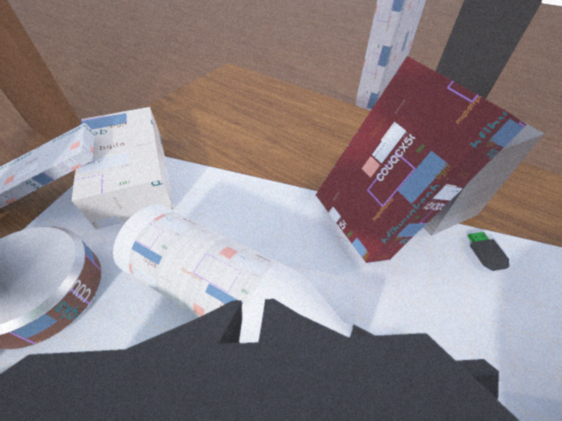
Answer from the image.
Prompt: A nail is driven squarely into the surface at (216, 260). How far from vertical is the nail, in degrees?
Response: 1°.

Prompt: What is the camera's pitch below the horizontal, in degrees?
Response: 50°.

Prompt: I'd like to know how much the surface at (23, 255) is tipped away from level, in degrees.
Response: 0°.

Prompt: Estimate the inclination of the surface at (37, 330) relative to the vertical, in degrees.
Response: 0°.

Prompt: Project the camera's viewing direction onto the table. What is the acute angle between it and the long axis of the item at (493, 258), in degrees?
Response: 9°.

